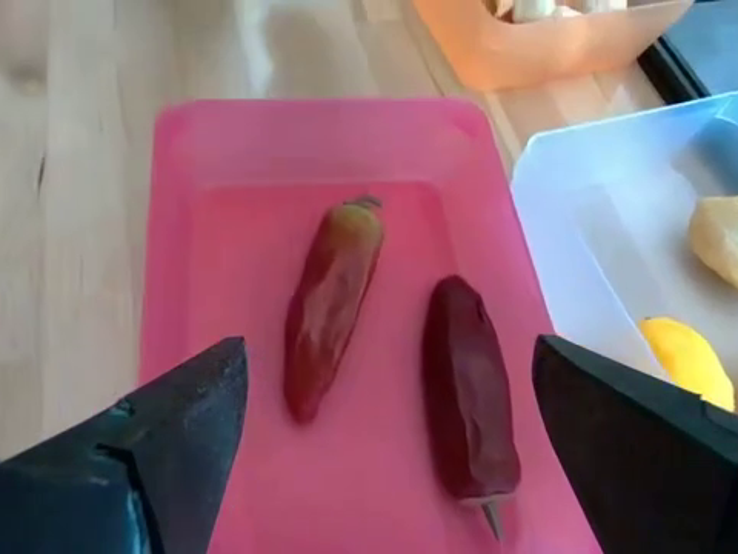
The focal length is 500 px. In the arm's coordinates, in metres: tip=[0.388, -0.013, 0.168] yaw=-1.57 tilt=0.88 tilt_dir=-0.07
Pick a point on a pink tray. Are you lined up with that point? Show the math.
Pink tray: pixel (206, 154)
Where the gripper would land, going straight down: (336, 473)
Error right in the image ≈ -0.081 m
Error up in the image ≈ 0.172 m
Image right, in the arm's axes = (cos(yaw), sin(yaw)) = (cos(-1.57), sin(-1.57)) = (0.001, -1.000)
Image up, in the arm's axes = (-sin(yaw), cos(yaw)) = (1.000, 0.001)
Move = error right × image right + error up × image up = -0.081 × (0.001, -1.000) + 0.172 × (1.000, 0.001) = (0.172, 0.081) m
New position = tip + move = (0.388, -0.013) + (0.172, 0.081) = (0.560, 0.068) m
Distance to move = √(0.172² + 0.081²) = 0.190 m
Lined up (within 0.02 m)? 0.190 ≥ 0.02, so no
